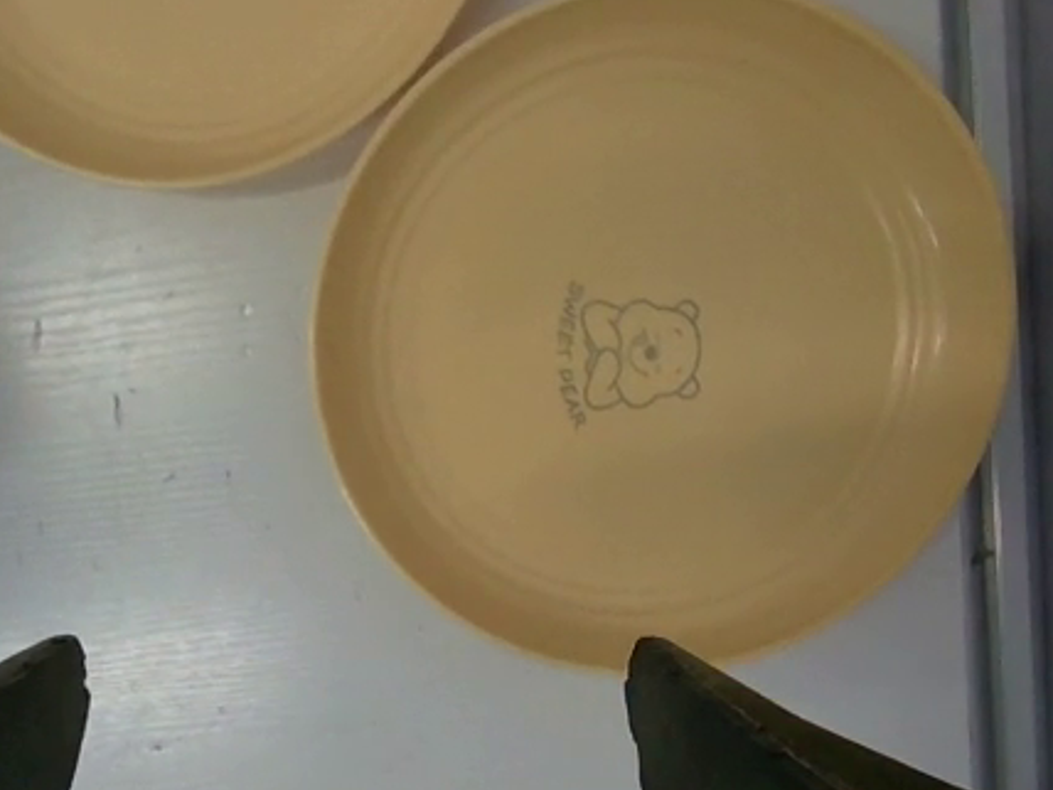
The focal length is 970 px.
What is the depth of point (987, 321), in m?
0.28
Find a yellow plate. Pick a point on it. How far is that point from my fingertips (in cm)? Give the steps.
Where the fingertips would meet: at (351, 657), depth ≈ 14.9 cm
Yellow plate: at (665, 318), depth ≈ 30.0 cm
Ahead = object depth - fingertip depth = 30.0 - 14.9 = 15.1 cm
Right of the fingertips ≈ 9.2 cm
Down from the fingertips ≈ -8.6 cm
Distance = √(ahead² + right² + down²) = √(15.1² + 9.2² + (-8.6)²) = 19.7 cm
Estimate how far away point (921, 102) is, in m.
0.26
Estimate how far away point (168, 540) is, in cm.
33.5
